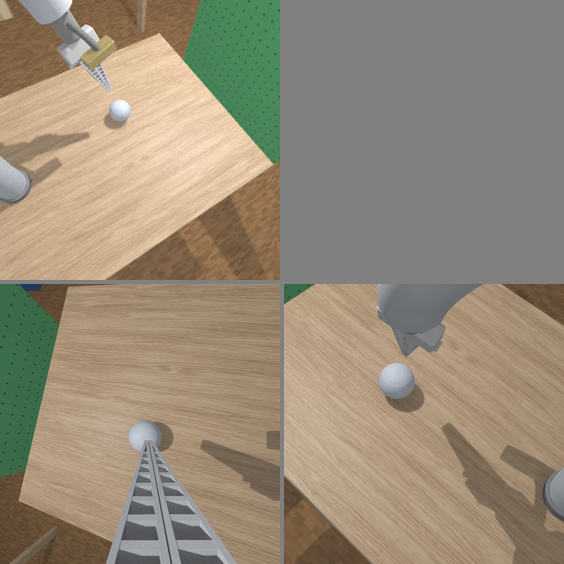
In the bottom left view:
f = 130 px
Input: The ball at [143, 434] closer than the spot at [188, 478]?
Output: yes
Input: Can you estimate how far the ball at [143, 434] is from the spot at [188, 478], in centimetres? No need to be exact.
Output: ~14cm
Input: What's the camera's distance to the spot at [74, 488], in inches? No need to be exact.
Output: ~13in
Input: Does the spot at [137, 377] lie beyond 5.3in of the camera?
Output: yes
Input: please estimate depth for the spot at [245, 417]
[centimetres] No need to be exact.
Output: ~25cm
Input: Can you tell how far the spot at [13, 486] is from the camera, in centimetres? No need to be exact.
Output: ~135cm
